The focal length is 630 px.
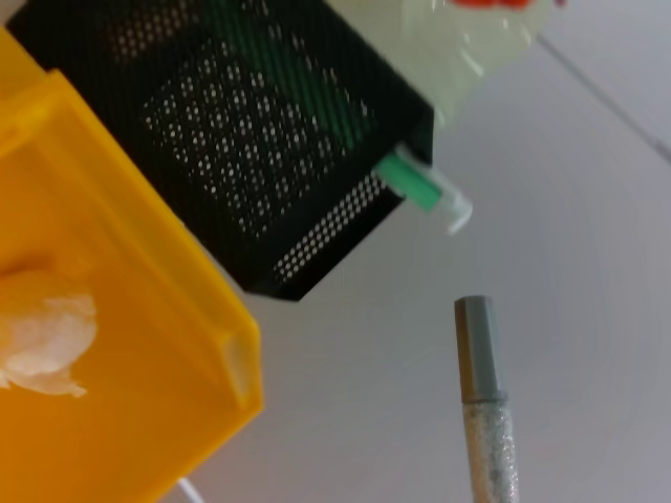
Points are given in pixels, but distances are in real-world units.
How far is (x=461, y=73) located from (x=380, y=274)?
0.141 meters

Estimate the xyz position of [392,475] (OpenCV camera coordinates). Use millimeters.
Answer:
(30, 132, 378)

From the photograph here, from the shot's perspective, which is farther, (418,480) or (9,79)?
(418,480)

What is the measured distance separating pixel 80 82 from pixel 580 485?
0.355 metres

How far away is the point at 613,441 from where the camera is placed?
0.399 m

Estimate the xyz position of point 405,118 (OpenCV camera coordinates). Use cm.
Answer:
(1.7, -3.6, 17.1)

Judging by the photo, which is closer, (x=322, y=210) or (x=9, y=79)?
(x=9, y=79)

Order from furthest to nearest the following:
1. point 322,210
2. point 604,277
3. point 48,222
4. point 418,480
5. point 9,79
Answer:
1. point 604,277
2. point 418,480
3. point 48,222
4. point 322,210
5. point 9,79

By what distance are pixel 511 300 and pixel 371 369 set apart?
0.104m

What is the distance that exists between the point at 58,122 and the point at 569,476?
36.0 cm

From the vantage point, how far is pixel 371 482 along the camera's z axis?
0.375m

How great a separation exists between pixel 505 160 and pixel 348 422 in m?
0.215

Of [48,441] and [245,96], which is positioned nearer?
[245,96]

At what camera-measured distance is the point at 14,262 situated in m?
0.281

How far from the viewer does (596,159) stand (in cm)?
46.5

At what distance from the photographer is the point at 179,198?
178mm

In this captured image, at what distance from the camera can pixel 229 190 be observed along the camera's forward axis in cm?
17.6

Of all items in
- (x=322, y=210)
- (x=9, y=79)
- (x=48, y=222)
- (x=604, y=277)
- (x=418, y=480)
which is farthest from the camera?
(x=604, y=277)

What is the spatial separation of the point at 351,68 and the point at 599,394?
31.5 centimetres

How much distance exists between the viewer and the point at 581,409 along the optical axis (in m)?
0.402

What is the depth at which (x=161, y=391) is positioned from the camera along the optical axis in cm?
30.6

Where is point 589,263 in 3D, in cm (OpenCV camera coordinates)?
(16.8, 0.7, 43.5)

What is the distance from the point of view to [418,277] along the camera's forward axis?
417mm
